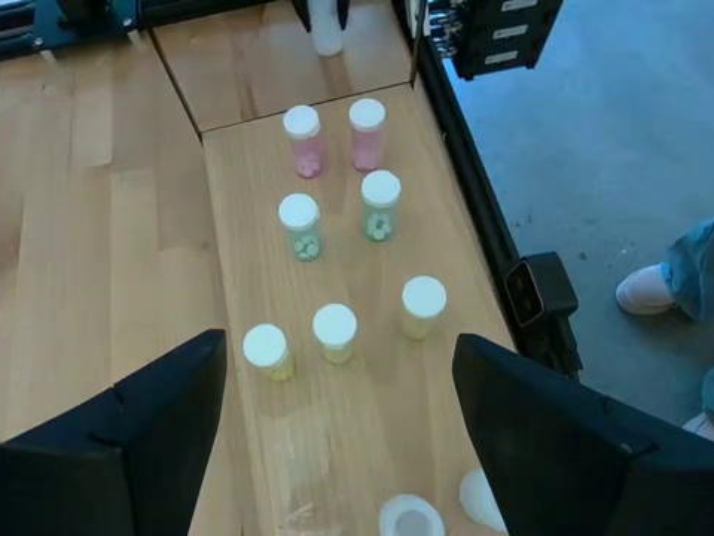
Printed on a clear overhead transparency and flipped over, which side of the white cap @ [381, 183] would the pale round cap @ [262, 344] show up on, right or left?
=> right
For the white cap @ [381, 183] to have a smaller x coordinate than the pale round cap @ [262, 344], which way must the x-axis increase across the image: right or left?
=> left
